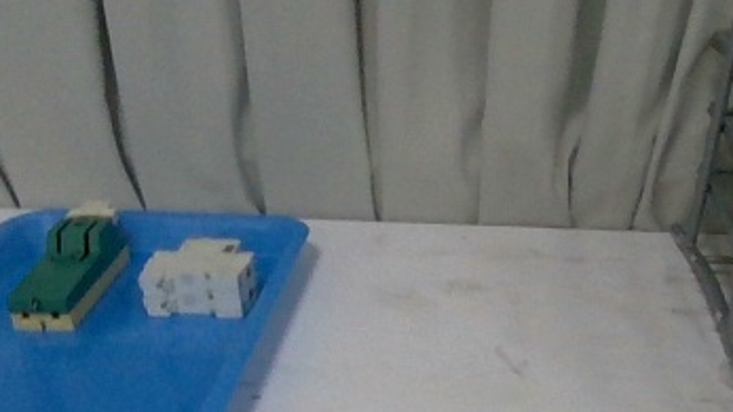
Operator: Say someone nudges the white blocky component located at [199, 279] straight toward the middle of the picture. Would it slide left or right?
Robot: Right
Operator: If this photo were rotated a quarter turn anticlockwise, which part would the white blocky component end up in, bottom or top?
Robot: Bottom
